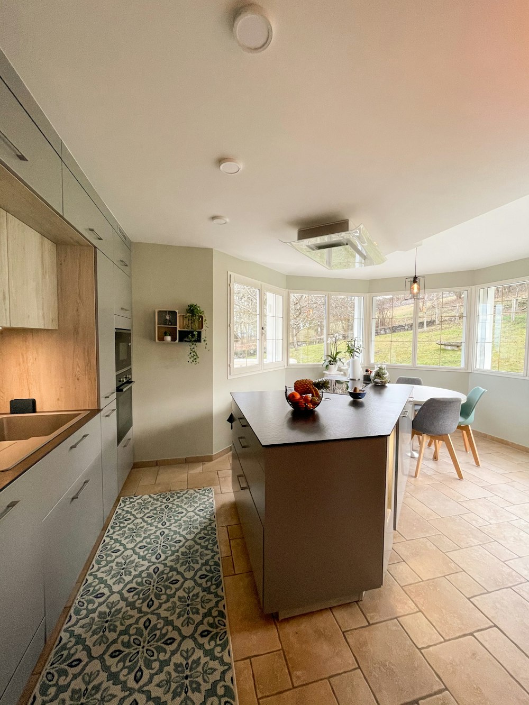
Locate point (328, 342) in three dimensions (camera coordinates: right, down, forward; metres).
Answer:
(1.16, -0.18, 5.30)

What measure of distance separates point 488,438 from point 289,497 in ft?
14.2

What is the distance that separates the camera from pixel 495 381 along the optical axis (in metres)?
4.21

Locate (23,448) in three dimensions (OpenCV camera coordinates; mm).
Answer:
(-1139, 453, 1381)

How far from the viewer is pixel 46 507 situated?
1.32m

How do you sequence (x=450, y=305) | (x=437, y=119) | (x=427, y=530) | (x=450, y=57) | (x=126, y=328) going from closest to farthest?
1. (x=450, y=57)
2. (x=437, y=119)
3. (x=427, y=530)
4. (x=126, y=328)
5. (x=450, y=305)

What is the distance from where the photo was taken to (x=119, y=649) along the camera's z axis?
1.35 metres

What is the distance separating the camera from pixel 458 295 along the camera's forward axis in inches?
185

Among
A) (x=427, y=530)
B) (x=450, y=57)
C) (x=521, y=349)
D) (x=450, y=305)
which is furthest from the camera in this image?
(x=450, y=305)

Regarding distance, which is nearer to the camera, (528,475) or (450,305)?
(528,475)

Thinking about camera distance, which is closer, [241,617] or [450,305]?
[241,617]

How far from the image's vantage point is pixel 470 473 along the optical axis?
3201mm

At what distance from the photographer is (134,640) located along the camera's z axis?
4.55 ft

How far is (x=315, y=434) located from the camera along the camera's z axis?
150 cm

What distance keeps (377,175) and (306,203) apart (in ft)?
1.87

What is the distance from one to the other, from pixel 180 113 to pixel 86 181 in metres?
0.91

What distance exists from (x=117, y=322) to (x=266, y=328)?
2.36 meters

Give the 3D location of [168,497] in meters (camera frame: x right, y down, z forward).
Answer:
(-0.87, 1.31, 2.64)

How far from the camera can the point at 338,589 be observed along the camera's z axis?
60.1 inches

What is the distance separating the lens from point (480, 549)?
2039 mm

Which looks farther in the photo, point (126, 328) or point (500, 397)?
point (500, 397)

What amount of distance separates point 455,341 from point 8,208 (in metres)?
5.48

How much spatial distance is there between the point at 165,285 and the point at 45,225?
159cm
